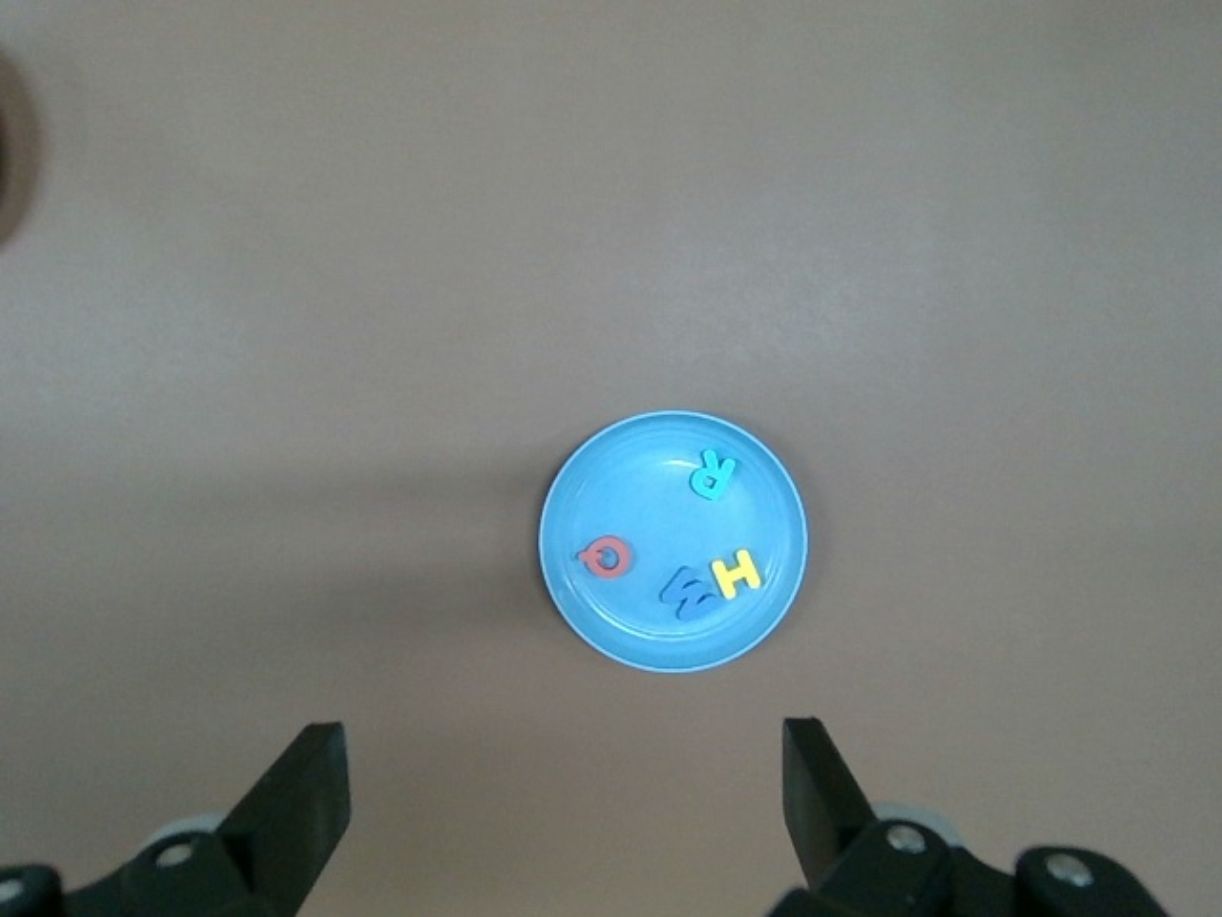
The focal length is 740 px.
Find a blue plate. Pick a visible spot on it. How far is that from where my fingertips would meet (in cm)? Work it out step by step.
Where the fingertips would meet: at (566, 730), depth ≈ 16.4 cm
Blue plate: at (673, 530), depth ≈ 56.4 cm
Forward = object depth − fingertip depth = 56.4 − 16.4 = 40.0 cm
Right of the fingertips ≈ 5.5 cm
Down from the fingertips ≈ -0.8 cm
Straight-line distance = √(forward² + right² + down²) = √(40.0² + 5.5² + (-0.8)²) = 40.4 cm
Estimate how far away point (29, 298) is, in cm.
56.7
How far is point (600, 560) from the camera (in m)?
0.564
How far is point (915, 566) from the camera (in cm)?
56.5
